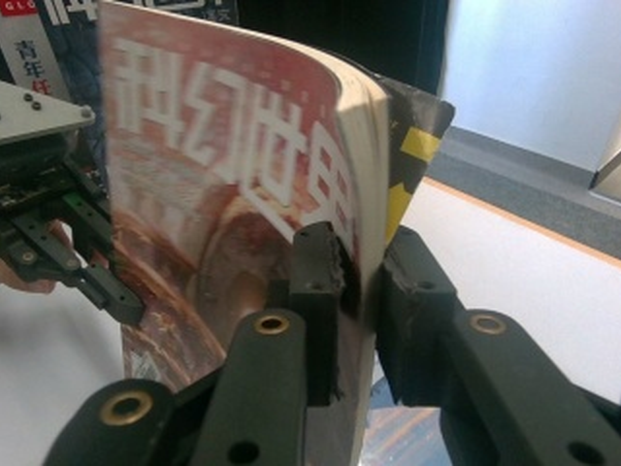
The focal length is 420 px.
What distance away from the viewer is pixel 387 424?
265 millimetres

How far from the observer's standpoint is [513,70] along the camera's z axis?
1680mm

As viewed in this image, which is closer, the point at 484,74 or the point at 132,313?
the point at 132,313

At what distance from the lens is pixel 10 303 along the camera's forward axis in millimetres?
393

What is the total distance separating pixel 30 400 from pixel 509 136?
6.337 feet

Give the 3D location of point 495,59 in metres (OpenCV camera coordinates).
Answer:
(0.762, -0.714, 1.712)

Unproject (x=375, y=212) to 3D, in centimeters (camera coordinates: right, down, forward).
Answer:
(1.3, -0.4, 8.3)

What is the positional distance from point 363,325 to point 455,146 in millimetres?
2069

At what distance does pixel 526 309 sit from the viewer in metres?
0.357

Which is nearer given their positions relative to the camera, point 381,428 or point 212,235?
point 212,235

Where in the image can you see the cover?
(224,175)

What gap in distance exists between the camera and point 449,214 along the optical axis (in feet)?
1.556

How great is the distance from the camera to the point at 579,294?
1.205 ft

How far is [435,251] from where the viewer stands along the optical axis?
0.424 m

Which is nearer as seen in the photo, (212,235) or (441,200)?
(212,235)

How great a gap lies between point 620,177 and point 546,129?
0.380 meters

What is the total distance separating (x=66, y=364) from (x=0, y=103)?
208mm

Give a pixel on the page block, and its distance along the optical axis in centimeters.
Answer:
(361, 263), 8.5 centimeters

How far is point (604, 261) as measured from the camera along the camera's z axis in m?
0.401
